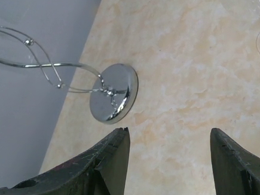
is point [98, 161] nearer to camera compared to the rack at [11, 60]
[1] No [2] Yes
2

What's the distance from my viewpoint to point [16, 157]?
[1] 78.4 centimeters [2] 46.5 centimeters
1

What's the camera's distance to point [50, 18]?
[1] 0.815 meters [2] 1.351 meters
1

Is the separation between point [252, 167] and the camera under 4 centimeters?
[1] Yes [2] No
2

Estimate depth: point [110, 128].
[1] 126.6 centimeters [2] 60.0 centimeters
2

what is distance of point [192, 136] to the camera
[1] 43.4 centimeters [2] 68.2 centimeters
1

